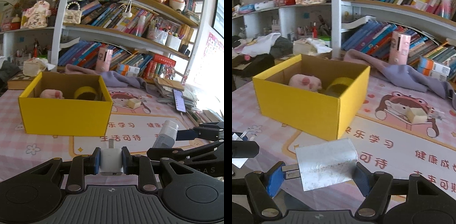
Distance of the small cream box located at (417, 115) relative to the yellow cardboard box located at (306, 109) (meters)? My estimate is 0.306 m.
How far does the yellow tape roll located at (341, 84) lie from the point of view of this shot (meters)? 0.431 m from the camera.
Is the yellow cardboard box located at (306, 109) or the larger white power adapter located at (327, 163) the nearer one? The larger white power adapter is in front.
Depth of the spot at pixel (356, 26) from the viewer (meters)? That's 0.712 m.
